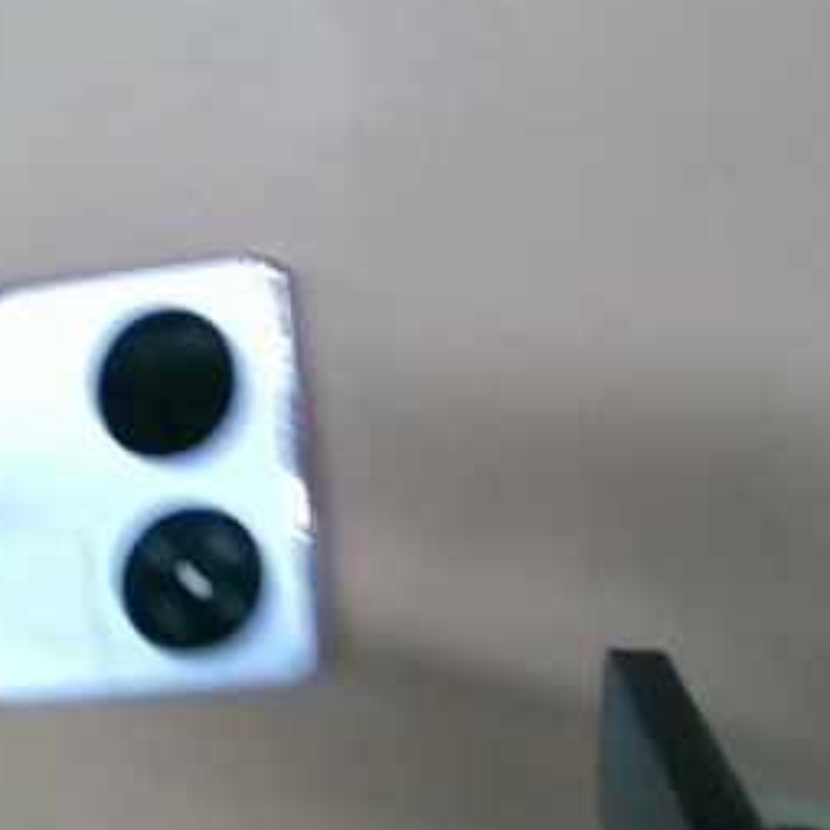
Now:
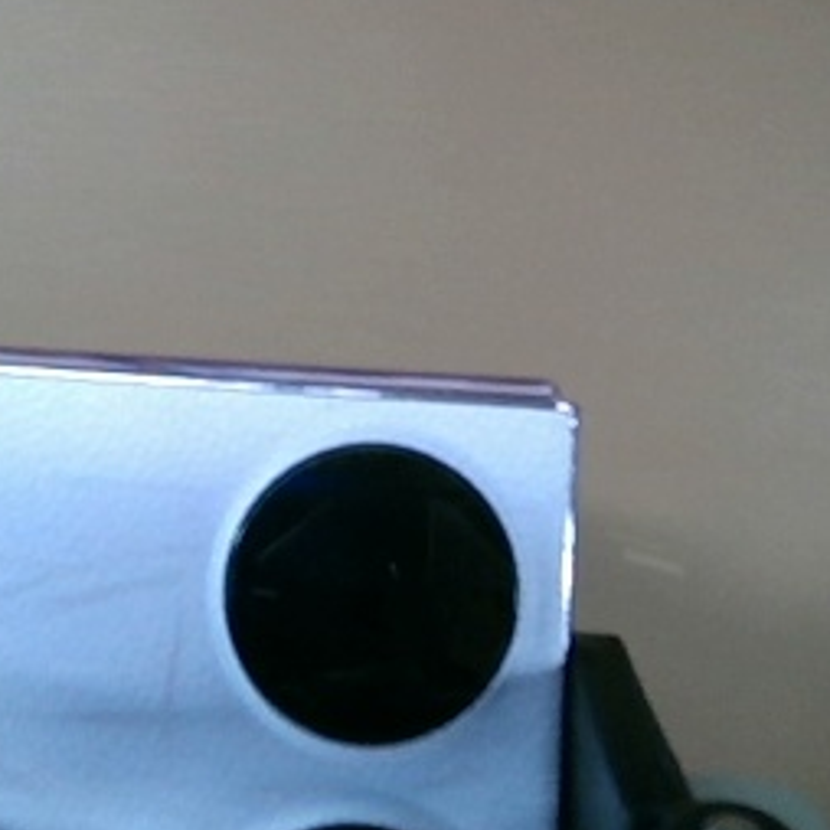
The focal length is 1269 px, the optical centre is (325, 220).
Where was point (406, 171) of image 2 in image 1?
out of view
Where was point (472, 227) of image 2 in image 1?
out of view
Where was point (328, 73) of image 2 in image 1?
out of view
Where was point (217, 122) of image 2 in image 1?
out of view
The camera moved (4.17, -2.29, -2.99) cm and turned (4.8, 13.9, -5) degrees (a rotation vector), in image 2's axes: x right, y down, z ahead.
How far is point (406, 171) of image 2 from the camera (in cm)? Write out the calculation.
In image 1: out of view, so can't triangulate
Estimated depth: about 30.4 cm
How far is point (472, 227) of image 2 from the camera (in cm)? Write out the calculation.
In image 1: out of view, so can't triangulate
Estimated depth: about 30.4 cm
